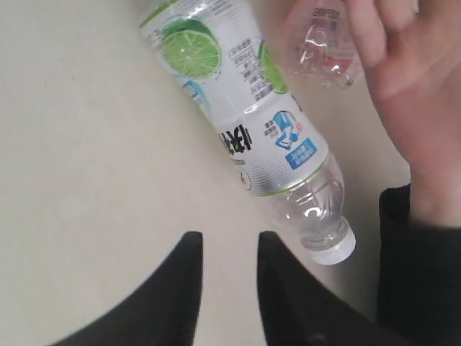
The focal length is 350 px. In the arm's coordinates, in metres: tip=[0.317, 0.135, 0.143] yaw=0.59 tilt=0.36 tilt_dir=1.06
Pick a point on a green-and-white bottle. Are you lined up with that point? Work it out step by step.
Green-and-white bottle: pixel (245, 122)
Going straight down, the gripper lands at: (158, 162)
Error right in the picture ≈ 0.046 m
Error up in the picture ≈ 0.036 m
Picture right, in the arm's axes = (cos(yaw), sin(yaw)) = (cos(0.59), sin(0.59)) = (0.831, 0.556)
Picture up, in the arm's axes = (-sin(yaw), cos(yaw)) = (-0.556, 0.831)
Move = error right · picture right + error up · picture up = 0.046 · (0.831, 0.556) + 0.036 · (-0.556, 0.831) = (0.018, 0.055) m
Target = tip + move = (0.317, 0.135) + (0.018, 0.055) = (0.335, 0.190) m
Distance to move = √(0.018² + 0.055²) = 0.058 m
Lined up (within 0.02 m)? 0.058 ≥ 0.02, so no
